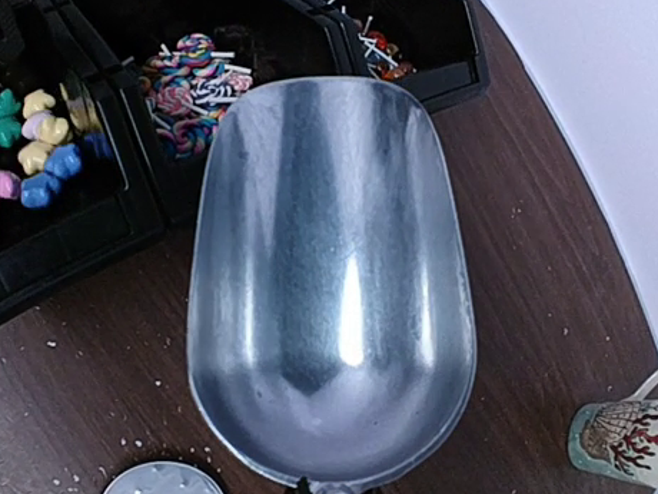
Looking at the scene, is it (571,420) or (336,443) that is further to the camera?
(571,420)

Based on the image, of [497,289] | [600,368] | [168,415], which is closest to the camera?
[168,415]

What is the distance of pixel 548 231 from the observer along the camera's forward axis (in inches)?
18.74

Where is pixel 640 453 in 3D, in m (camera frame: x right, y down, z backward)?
(0.285, 0.189, -0.354)

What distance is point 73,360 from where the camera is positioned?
0.879 ft

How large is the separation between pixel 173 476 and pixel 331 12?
0.964 feet

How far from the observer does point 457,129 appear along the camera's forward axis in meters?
0.441

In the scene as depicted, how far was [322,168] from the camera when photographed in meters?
0.115

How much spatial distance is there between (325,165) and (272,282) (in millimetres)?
31

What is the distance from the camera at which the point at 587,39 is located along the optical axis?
1.479 ft

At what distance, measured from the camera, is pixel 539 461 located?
16.50 inches

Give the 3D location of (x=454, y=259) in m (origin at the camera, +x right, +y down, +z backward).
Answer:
(0.028, 0.003, -0.106)

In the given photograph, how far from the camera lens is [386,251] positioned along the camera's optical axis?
108 millimetres

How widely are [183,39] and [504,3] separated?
15.57 inches

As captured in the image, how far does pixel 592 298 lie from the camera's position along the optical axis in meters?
0.495

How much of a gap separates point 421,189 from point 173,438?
25.3 centimetres

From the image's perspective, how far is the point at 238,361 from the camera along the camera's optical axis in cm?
9.6

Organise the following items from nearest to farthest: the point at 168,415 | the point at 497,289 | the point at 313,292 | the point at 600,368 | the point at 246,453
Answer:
the point at 246,453
the point at 313,292
the point at 168,415
the point at 497,289
the point at 600,368

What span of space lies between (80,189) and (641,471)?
0.499 meters

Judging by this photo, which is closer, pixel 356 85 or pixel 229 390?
pixel 229 390

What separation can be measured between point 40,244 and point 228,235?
0.121 meters

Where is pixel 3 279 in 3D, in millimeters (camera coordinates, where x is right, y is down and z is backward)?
(-135, 14, -170)

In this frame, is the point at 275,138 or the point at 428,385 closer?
the point at 428,385
